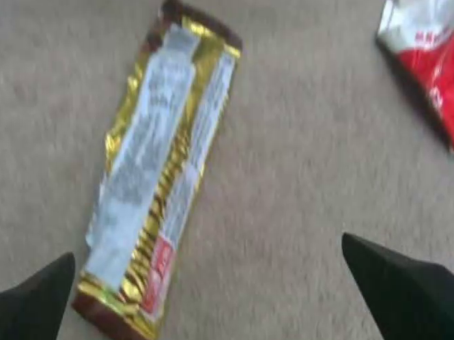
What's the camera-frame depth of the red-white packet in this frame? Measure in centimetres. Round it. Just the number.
30

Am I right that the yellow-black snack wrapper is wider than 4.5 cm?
Yes

